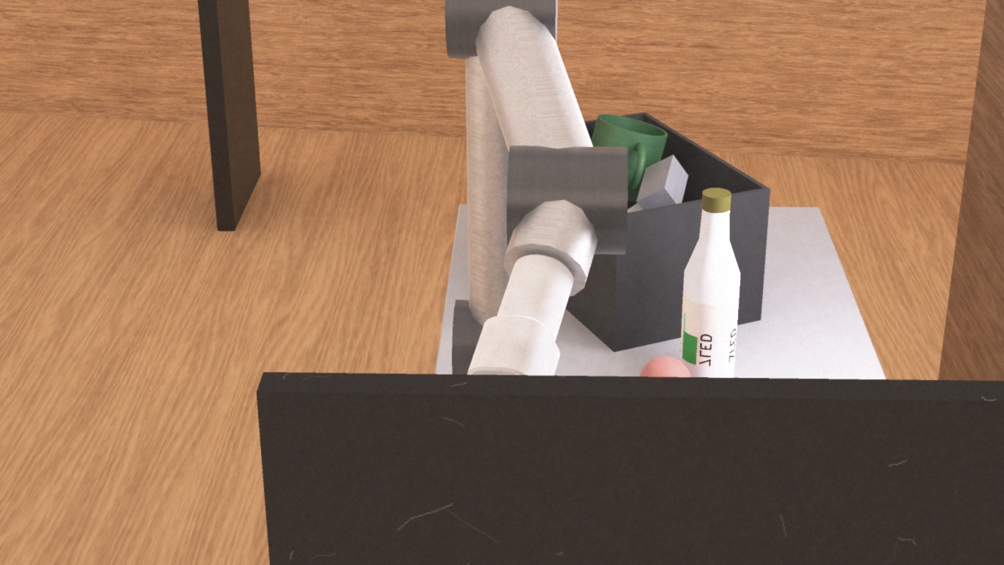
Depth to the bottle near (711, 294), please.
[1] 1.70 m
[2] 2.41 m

1

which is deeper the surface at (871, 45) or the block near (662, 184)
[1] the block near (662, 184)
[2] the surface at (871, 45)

2

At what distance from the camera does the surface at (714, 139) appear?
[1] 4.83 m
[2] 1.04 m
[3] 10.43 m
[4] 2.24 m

1

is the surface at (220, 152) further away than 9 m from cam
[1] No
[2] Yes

1

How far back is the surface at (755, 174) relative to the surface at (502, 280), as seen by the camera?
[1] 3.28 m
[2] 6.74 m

1

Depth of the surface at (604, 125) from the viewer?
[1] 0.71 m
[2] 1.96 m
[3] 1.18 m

2

